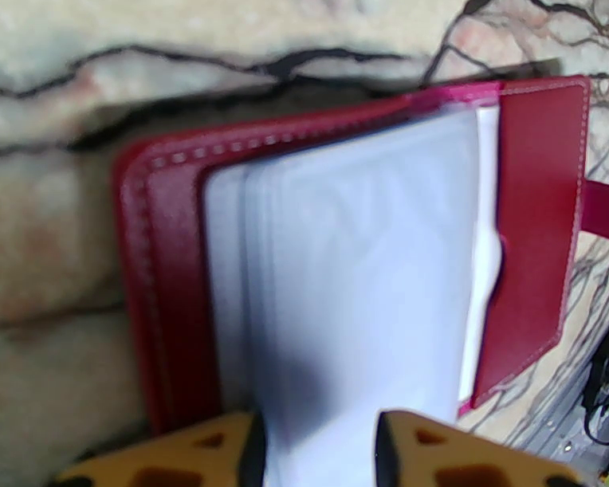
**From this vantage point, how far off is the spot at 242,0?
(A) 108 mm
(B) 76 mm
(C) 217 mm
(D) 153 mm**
(B) 76 mm

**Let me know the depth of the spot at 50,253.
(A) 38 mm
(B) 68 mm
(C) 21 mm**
(B) 68 mm

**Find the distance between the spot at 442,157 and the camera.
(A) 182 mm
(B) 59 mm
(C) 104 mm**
(C) 104 mm

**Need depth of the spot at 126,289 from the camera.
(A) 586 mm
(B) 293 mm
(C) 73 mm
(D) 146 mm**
(C) 73 mm

